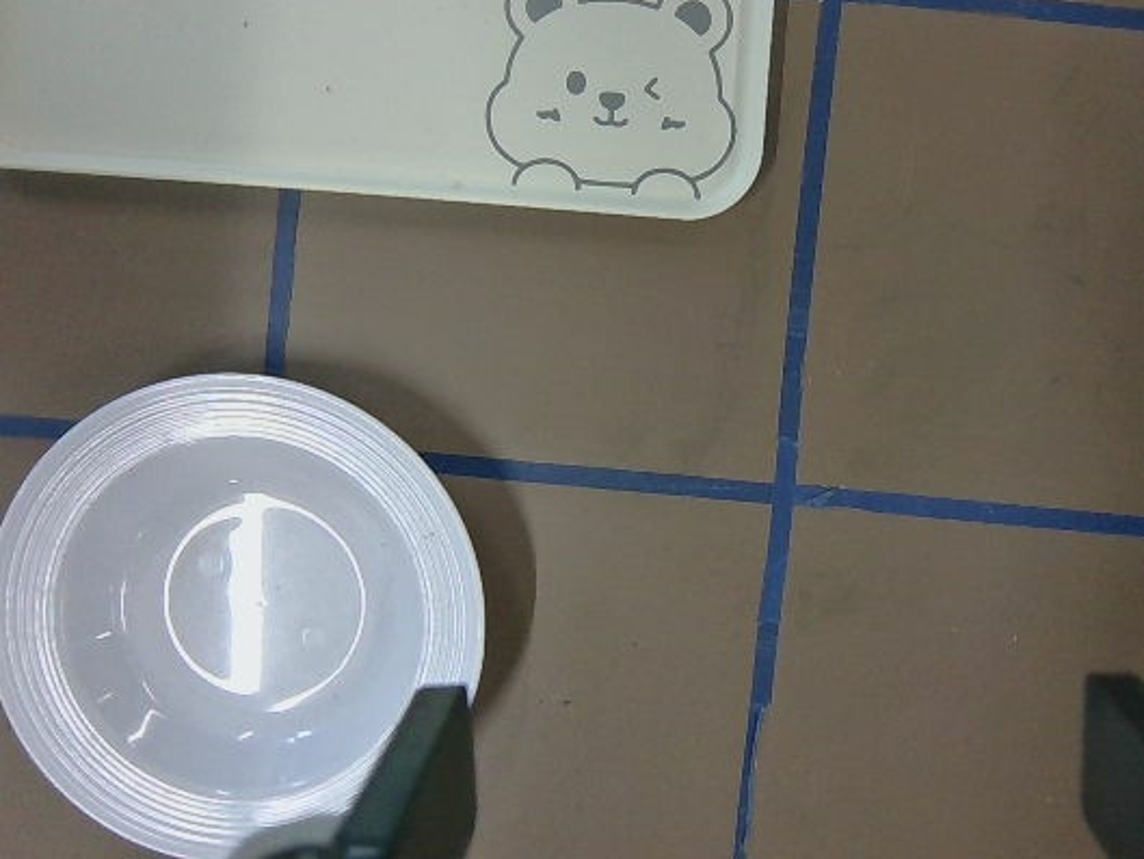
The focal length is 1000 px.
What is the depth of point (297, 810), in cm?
46.2
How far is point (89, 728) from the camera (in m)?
0.457
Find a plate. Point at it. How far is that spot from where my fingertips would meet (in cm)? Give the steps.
Where the fingertips would meet: pixel (772, 709), depth ≈ 16.0 cm
Plate: pixel (238, 567), depth ≈ 47.0 cm
Forward = object depth - fingertip depth = 47.0 - 16.0 = 31.0 cm
Right of the fingertips ≈ -23.0 cm
Down from the fingertips ≈ 5.1 cm
Total distance = sqrt(forward^2 + right^2 + down^2) = sqrt(31.0^2 + (-23.0)^2 + 5.1^2) = 38.9 cm
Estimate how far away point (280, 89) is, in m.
0.467
